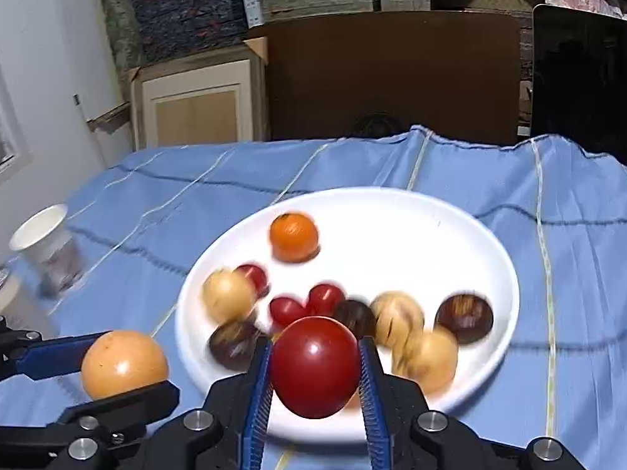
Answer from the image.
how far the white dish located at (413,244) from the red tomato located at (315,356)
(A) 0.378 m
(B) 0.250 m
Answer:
B
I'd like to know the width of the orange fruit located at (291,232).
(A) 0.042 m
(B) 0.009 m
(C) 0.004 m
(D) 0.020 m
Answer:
A
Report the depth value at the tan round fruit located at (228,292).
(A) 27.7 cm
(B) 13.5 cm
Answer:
A
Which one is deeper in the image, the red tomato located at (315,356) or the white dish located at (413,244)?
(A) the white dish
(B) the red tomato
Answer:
A
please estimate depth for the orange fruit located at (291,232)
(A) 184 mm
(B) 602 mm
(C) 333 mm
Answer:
C
